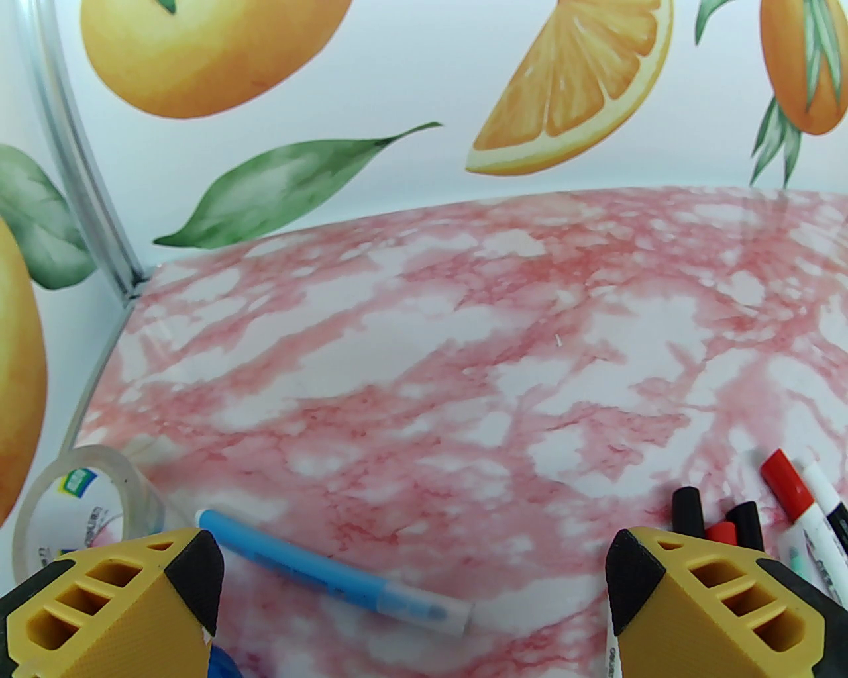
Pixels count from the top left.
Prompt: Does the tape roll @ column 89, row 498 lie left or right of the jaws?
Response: left

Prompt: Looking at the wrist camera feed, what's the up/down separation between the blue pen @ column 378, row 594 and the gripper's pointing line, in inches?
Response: down: 2.8 inches

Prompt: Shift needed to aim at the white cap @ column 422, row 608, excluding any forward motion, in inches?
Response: right: 0.4 inches, then down: 2.9 inches

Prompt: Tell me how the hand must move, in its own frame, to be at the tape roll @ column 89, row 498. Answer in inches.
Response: left: 6.4 inches, then down: 2.8 inches, then forward: 2.5 inches

